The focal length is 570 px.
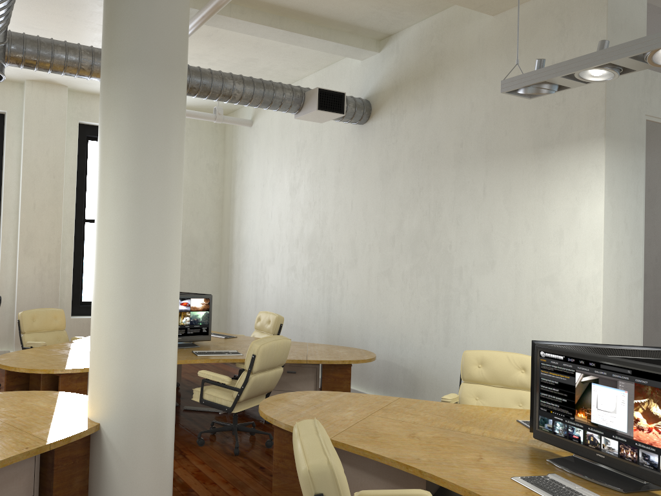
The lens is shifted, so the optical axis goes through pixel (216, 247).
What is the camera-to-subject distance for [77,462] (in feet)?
10.5

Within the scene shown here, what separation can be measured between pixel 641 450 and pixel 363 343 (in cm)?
459

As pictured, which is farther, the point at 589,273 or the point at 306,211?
the point at 306,211

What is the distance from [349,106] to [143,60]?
4.30 metres

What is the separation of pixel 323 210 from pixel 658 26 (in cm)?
423

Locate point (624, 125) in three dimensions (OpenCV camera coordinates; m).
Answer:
(3.33, -1.00, 4.67)

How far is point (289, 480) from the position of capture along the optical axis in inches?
135

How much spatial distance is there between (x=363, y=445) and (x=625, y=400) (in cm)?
120

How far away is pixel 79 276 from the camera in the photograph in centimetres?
983

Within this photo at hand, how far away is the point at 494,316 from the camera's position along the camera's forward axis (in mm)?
5406

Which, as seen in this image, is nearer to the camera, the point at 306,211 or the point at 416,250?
the point at 416,250

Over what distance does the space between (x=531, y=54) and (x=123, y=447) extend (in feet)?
15.9

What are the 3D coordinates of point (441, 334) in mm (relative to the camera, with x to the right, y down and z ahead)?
(2352, 905, 5966)

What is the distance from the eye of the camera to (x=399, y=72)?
6.69 meters

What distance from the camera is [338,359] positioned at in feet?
18.7

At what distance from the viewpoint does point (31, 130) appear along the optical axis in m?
9.09

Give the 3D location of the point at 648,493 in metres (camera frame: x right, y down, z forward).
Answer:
(1.86, 1.05, 2.46)

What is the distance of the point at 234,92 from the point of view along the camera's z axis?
631cm

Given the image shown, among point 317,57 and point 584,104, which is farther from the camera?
point 317,57

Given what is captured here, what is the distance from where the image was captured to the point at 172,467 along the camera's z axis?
338cm

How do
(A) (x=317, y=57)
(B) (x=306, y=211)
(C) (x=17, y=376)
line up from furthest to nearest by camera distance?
(B) (x=306, y=211) → (A) (x=317, y=57) → (C) (x=17, y=376)

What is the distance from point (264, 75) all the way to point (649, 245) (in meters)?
6.22

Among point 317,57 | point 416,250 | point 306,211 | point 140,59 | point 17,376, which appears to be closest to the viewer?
point 140,59
